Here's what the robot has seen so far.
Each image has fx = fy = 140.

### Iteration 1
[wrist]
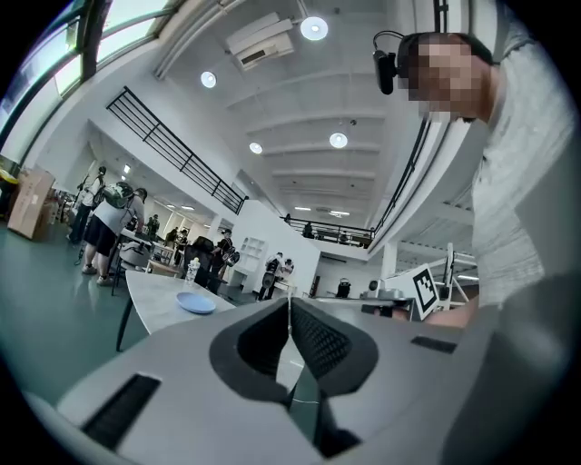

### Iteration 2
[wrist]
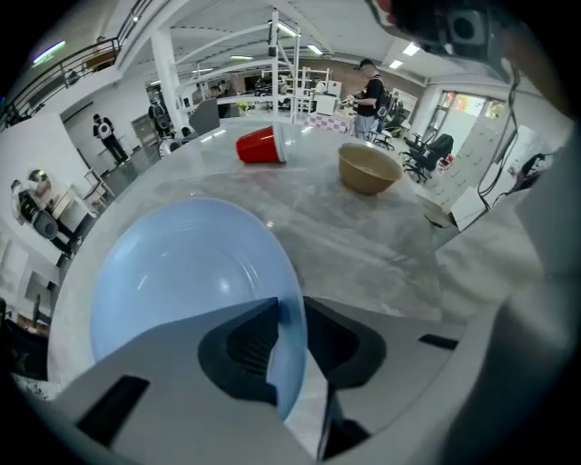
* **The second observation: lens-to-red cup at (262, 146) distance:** 0.21 m
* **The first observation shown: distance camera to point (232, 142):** 5.00 m
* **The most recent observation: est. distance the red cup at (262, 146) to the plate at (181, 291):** 0.25 m
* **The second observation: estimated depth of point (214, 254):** 0.14 m
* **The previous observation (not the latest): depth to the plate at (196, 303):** 0.71 m
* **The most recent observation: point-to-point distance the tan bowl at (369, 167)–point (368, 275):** 0.20 m
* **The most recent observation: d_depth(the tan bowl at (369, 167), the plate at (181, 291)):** 0.10 m
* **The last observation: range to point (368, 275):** 0.14 m
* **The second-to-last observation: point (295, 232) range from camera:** 4.91 m
